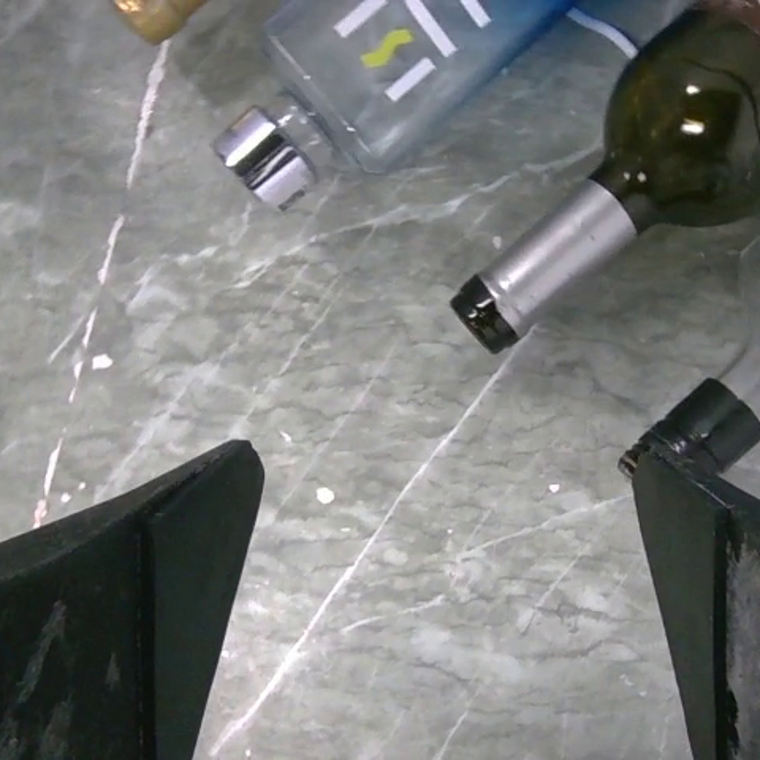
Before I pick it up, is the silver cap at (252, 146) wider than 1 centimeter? yes
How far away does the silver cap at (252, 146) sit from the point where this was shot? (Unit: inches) Somewhere near 9.2 inches.
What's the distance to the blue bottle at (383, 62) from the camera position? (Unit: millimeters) That's 224 millimeters.
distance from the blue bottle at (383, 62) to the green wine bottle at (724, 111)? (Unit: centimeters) 11.5 centimeters or so.
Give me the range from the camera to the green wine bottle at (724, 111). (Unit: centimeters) I'd say 23.1 centimeters.
